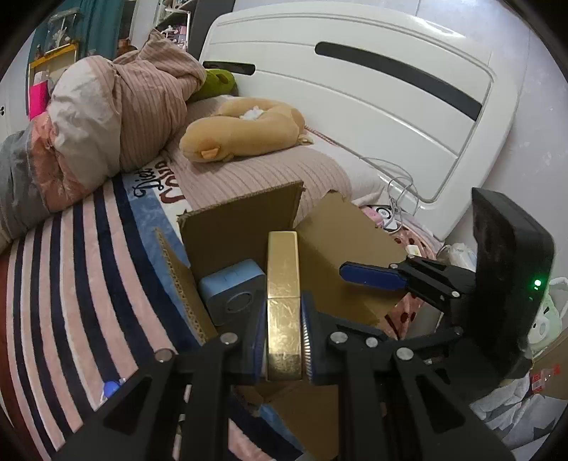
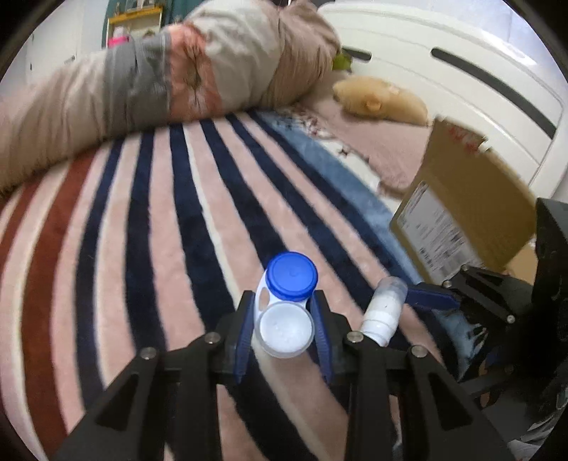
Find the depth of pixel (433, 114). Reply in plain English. By my estimate, pixel (433, 114) is 53cm from the camera.
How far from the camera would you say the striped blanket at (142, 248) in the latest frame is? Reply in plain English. By my estimate, the striped blanket at (142, 248) in the latest frame is 20cm from the camera.
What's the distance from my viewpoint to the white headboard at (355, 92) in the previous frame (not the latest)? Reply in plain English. The white headboard at (355, 92) in the previous frame (not the latest) is at a depth of 49cm.
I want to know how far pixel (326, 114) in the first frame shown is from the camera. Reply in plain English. The photo places pixel (326, 114) in the first frame shown at a depth of 58cm.
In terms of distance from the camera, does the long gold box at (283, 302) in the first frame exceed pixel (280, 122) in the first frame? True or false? false
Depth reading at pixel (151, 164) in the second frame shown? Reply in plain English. Pixel (151, 164) in the second frame shown lies at roughly 30cm from the camera.
